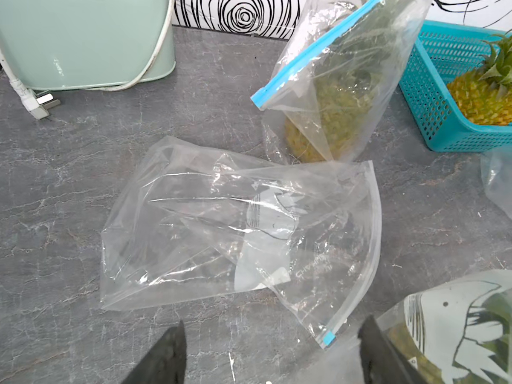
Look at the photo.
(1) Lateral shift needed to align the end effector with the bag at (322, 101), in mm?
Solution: Right 60 millimetres.
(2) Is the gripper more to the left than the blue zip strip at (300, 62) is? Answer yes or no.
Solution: Yes.
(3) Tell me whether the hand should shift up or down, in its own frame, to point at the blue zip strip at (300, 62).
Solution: Up.
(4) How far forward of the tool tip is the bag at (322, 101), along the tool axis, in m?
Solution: 0.268 metres.
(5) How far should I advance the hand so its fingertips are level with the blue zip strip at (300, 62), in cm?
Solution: 20.4 centimetres.
